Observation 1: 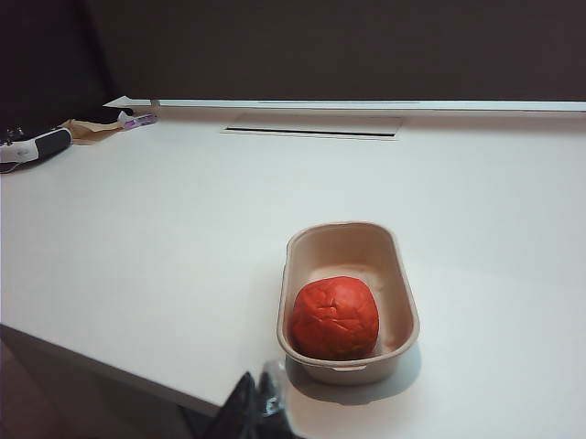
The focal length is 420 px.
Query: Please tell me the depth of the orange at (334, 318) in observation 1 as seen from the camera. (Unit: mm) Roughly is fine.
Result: 319 millimeters.
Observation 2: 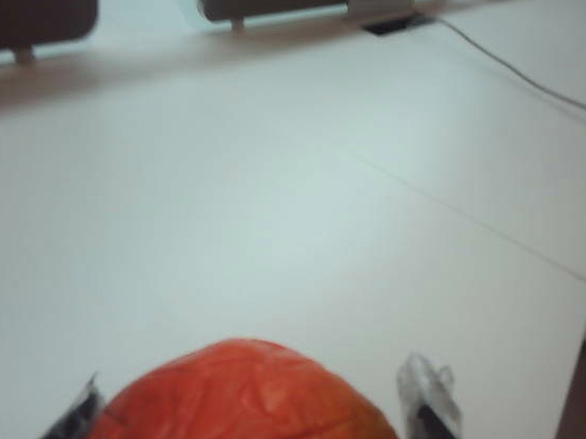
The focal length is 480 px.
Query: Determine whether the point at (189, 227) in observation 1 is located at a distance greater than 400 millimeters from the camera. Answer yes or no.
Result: Yes.
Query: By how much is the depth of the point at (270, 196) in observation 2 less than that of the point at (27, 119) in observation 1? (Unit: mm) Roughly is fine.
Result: 497 millimeters.
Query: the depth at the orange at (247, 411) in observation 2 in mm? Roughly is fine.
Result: 76 millimeters.
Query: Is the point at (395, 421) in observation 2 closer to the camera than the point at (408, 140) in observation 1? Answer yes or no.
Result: Yes.
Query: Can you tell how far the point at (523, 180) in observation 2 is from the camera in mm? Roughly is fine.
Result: 663 millimeters.
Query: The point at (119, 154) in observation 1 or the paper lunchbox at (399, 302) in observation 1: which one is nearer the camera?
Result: The paper lunchbox at (399, 302) in observation 1.
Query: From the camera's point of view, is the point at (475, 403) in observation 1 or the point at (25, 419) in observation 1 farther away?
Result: The point at (25, 419) in observation 1.
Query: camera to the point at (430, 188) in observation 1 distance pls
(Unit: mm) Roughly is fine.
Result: 591 millimeters.
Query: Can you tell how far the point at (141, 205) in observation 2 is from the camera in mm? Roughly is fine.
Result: 447 millimeters.
